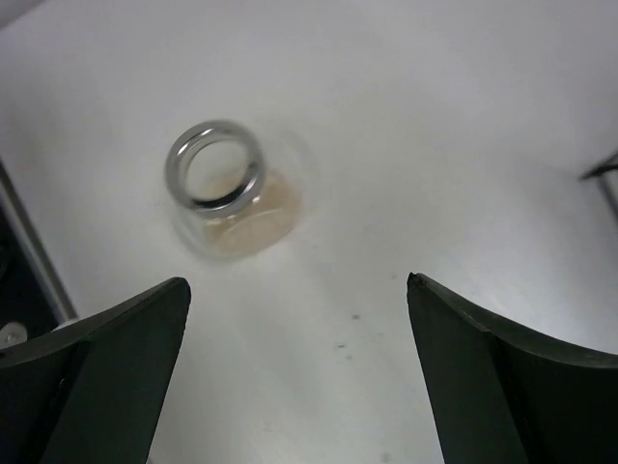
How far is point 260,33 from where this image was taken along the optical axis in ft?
1.35

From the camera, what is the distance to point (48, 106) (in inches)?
16.56

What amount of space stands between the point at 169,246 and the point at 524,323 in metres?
0.32

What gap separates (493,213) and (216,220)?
0.770ft

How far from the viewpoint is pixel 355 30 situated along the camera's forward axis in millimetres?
399

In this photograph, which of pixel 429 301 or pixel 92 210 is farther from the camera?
pixel 92 210

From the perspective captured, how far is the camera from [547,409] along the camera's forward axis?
6.2cm

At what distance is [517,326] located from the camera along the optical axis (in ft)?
0.31

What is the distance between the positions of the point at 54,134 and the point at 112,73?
0.09m

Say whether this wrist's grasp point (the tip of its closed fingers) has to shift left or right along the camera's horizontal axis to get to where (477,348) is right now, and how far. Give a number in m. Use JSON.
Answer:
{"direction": "right", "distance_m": 0.044}

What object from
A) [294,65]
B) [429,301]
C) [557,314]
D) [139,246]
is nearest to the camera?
[429,301]

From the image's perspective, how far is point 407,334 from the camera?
1.027ft

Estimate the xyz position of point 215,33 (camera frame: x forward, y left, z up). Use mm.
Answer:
(420, 105, 223)

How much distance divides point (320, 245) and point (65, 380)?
10.73 inches

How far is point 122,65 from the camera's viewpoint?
0.42 metres

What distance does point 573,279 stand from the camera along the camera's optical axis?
0.31m

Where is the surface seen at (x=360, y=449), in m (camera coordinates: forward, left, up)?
(0.295, -0.039, -0.167)

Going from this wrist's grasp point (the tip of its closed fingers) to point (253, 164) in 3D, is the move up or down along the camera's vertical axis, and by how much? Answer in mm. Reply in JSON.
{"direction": "up", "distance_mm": 66}

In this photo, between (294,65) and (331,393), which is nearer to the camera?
(331,393)

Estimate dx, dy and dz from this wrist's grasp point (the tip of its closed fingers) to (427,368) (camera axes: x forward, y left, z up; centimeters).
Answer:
(-2.3, -4.4, -2.5)

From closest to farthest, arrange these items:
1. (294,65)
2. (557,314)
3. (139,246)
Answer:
(557,314) → (139,246) → (294,65)

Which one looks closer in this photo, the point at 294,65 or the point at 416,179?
the point at 416,179

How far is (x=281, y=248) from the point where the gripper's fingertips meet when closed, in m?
0.20

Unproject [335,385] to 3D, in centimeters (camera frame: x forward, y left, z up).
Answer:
(30.9, -2.0, -12.2)

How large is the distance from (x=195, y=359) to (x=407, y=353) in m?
0.18

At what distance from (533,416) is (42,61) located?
56.4 cm

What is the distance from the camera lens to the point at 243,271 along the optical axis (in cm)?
34.3
